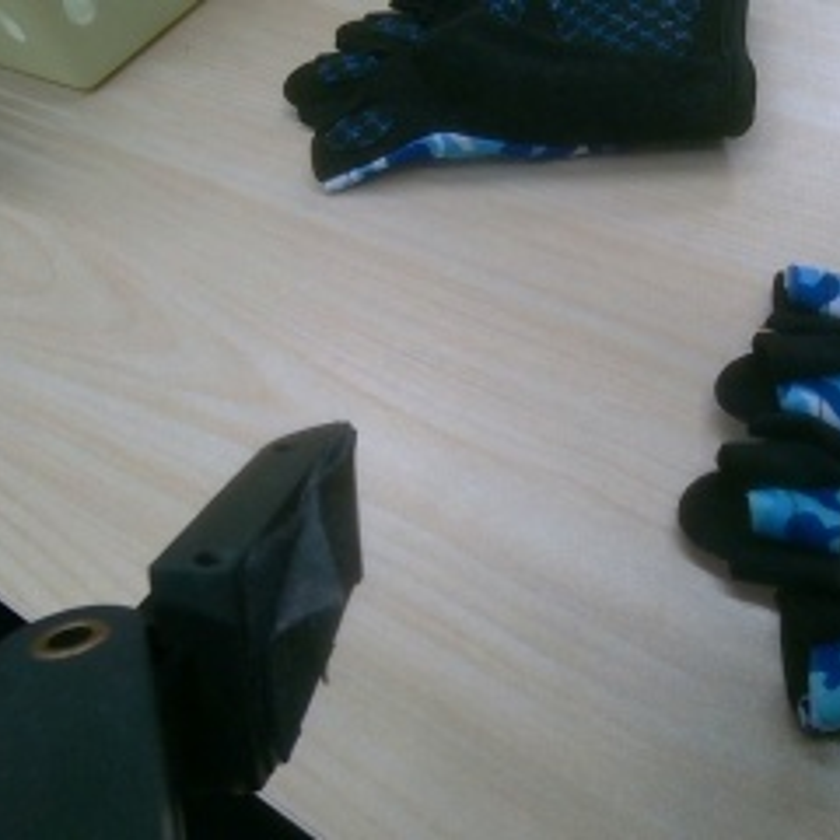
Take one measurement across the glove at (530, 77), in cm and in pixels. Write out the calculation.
True size: about 12.2 cm
Edge pixels: (300, 108), (745, 49)
Apparent size = sqrt((745 - 300)^2 + (108 - 49)^2) = 449 px
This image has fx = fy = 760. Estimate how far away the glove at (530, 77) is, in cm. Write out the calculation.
Depth = focal length * true size / apparent size = 760 * 12.2 / 449 = 20.7 cm
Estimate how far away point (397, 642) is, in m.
0.139
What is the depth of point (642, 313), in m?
0.171
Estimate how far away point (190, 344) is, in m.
0.181
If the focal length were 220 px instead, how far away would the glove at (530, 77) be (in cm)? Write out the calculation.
Depth = focal length * true size / apparent size = 220 * 12.2 / 449 = 6.0 cm
